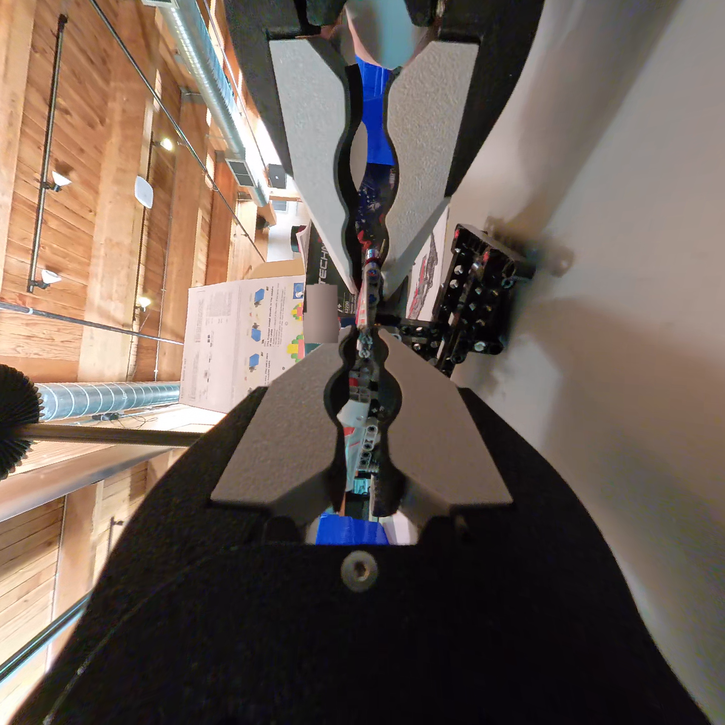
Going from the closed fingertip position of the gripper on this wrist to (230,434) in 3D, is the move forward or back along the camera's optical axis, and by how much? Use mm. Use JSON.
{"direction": "back", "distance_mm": 73}

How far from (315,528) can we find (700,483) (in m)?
0.46

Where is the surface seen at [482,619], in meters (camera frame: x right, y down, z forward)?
(0.018, 0.038, 0.045)

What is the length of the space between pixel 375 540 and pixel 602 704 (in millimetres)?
455

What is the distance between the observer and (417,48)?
3.70 inches

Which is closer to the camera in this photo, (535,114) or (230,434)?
(230,434)

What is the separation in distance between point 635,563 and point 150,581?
0.360 feet

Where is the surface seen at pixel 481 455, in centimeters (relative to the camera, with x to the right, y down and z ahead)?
(2.9, 2.3, 7.5)

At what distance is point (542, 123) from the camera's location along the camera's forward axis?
0.425 ft

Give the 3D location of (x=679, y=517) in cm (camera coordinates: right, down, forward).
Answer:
(7.1, 3.5, 6.8)

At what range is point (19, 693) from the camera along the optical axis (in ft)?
8.67

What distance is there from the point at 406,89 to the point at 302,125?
3.9cm

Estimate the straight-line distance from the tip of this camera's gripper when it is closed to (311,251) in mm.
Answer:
319

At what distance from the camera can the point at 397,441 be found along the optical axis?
0.256ft

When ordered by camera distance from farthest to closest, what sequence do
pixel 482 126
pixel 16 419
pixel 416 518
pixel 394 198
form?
pixel 16 419 → pixel 394 198 → pixel 482 126 → pixel 416 518

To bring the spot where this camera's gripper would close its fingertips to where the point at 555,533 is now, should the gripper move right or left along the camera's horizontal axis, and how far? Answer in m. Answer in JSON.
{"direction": "right", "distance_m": 0.037}

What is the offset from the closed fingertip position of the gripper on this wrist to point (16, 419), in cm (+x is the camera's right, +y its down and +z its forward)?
(-112.1, 20.0, 83.2)

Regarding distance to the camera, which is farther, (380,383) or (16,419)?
(16,419)

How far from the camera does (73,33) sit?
9.078 feet

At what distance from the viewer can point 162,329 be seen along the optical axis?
427.3 cm

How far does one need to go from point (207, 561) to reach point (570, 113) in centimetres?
17.3

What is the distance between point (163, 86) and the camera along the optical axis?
401.3cm

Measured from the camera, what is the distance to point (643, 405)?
0.257ft

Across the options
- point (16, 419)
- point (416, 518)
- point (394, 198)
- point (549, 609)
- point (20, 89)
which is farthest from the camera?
point (20, 89)

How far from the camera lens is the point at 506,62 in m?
0.09

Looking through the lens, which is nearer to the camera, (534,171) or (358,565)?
(358,565)

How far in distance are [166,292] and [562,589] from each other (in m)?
5.23
